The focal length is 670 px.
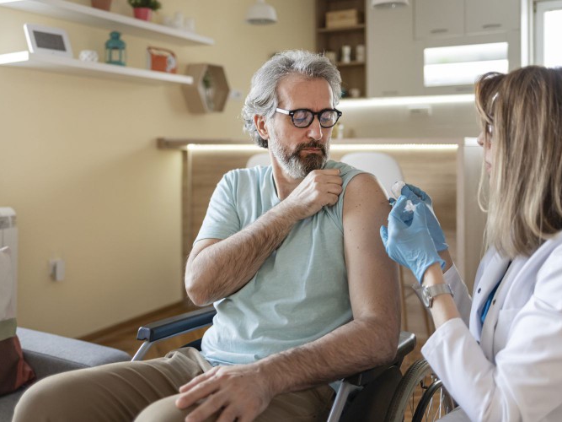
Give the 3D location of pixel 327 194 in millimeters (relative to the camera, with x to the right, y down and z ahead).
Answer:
(109, -39, 1575)

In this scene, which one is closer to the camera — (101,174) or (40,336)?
(40,336)

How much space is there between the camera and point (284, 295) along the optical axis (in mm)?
1556

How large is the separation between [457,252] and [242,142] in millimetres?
1442

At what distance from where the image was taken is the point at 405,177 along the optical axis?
3702 millimetres

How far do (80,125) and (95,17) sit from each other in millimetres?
597

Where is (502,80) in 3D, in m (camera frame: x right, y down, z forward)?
(0.40, -0.23, 1.21)

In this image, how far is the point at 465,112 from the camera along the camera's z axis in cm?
586

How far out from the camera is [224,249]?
1589 millimetres

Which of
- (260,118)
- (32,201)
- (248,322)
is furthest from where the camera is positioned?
(32,201)

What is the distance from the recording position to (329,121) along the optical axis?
1.72m

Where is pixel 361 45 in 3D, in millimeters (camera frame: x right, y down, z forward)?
(751, -1531, 6197)

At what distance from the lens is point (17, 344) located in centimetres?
190

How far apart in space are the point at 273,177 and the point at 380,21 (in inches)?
178

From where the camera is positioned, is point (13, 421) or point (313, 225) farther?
point (313, 225)

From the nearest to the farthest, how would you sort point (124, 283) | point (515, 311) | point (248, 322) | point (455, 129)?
point (515, 311) → point (248, 322) → point (124, 283) → point (455, 129)

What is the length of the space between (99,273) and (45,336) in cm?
187

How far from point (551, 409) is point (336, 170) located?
751mm

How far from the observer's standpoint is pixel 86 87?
3673 millimetres

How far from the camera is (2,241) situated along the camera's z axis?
3040mm

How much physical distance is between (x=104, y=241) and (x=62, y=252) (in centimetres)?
33

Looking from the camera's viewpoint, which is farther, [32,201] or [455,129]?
[455,129]

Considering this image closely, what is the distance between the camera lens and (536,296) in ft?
3.66
